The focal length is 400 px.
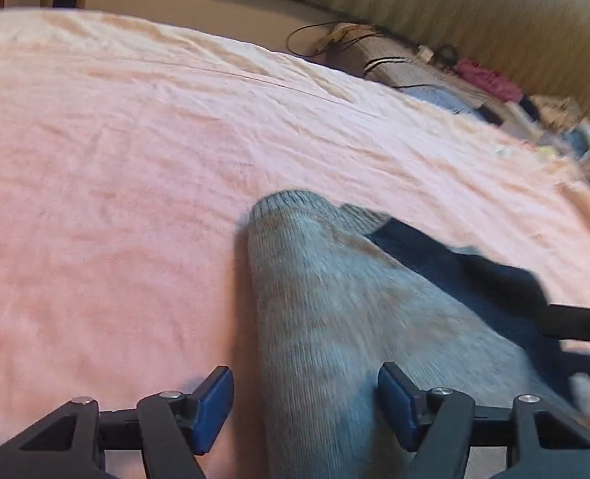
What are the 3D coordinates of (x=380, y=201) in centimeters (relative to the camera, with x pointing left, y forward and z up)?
(-6.8, 31.7, 3.1)

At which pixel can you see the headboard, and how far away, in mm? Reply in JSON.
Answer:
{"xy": [445, 2], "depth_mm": 1132}

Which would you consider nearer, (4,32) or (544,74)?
(4,32)

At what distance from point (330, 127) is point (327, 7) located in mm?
966

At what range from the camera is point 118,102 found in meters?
0.290

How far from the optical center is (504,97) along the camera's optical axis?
3.820ft

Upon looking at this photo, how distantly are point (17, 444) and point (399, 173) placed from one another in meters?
0.356

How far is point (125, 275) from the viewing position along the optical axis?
182 millimetres

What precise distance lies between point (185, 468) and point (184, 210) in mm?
182

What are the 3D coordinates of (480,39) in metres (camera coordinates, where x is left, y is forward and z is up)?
(-0.675, 1.245, 0.760)

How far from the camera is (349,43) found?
103.4 cm

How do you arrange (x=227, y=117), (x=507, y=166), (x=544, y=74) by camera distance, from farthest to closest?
(x=544, y=74) → (x=507, y=166) → (x=227, y=117)

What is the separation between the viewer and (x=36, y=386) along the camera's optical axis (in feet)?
0.415

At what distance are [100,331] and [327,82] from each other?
426 mm

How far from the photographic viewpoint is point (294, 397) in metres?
0.127

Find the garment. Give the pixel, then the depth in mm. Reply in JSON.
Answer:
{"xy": [338, 329], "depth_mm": 152}

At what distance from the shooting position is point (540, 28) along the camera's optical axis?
121.0 centimetres

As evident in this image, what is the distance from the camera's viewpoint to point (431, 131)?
1.648ft

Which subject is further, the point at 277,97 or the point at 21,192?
the point at 277,97

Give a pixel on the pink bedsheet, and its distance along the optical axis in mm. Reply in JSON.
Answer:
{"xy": [69, 201], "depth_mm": 201}
